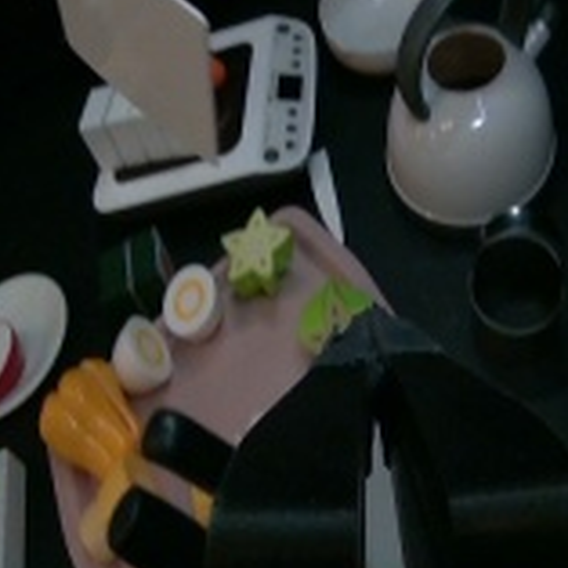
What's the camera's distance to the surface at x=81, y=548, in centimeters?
34.5 centimeters
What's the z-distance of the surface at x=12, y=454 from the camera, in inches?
16.0 inches
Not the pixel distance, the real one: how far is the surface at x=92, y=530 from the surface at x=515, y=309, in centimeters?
26.8 centimeters
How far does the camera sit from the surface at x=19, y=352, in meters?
0.425 meters
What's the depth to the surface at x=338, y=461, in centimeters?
8.3 centimeters
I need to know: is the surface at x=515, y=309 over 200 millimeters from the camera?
yep
